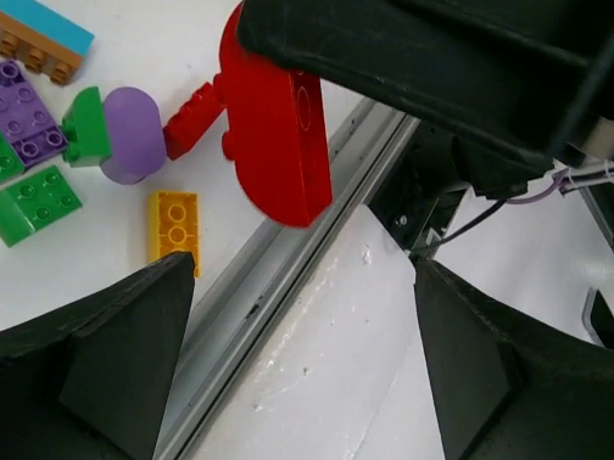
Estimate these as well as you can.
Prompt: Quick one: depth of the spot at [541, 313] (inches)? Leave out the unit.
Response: 27.4

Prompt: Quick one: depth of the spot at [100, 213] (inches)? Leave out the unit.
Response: 13.3

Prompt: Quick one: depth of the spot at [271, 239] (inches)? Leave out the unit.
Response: 16.9

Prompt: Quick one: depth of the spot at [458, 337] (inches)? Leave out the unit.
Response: 4.0

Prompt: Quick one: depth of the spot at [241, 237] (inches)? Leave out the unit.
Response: 16.0

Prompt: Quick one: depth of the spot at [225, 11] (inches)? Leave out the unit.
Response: 16.7

